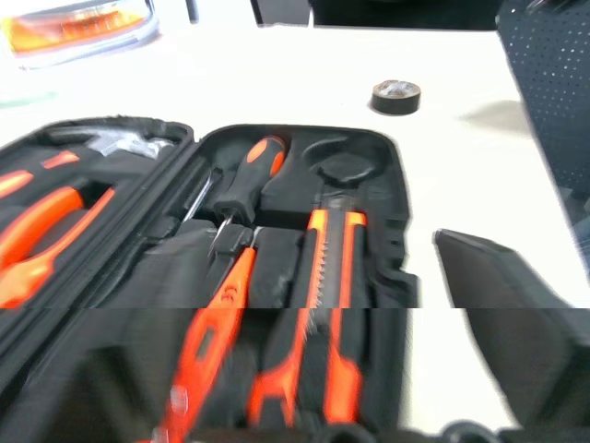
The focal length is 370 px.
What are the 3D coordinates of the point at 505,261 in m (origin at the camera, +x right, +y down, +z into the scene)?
(0.044, 0.008, 0.076)

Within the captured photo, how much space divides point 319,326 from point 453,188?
0.15 m

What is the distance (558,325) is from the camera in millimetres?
61

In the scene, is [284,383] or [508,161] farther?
[508,161]

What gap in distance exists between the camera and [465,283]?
8.7 cm

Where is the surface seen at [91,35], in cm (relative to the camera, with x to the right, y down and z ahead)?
(-31.0, -28.4, 55.3)

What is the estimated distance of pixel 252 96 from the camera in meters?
0.39

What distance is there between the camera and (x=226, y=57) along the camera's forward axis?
517 millimetres

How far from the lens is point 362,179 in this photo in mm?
227

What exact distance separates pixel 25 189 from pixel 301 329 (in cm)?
18.8

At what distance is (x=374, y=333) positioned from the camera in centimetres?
13.9

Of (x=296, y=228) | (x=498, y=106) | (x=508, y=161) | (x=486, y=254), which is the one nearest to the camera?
(x=486, y=254)

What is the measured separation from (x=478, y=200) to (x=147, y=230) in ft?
0.65

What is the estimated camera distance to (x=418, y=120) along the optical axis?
32.7cm

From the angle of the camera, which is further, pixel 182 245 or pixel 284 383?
pixel 284 383

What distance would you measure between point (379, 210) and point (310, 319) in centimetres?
7.8

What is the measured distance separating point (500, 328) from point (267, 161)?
18.4 cm

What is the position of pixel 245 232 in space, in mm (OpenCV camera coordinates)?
(-25, 5, 185)

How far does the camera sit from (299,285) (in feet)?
0.52

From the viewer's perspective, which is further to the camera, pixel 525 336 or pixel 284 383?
pixel 284 383

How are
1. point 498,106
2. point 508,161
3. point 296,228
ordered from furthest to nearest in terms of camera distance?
point 498,106 → point 508,161 → point 296,228

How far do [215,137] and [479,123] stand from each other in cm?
22.6

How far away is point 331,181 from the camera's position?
0.23 meters
